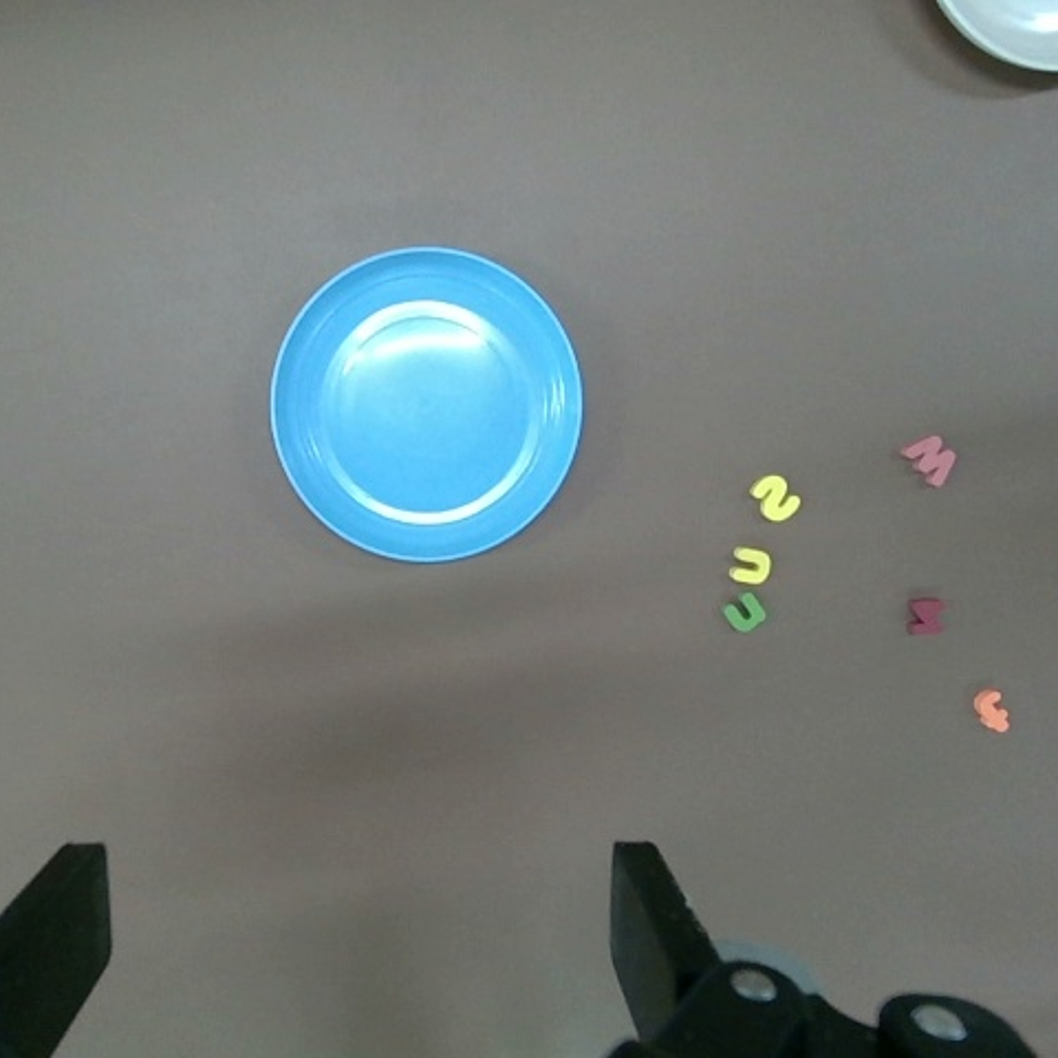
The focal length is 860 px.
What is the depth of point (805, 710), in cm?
60.4
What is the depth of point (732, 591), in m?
0.590
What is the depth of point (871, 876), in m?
0.624
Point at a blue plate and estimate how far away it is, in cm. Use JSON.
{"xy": [426, 380], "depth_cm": 55.6}
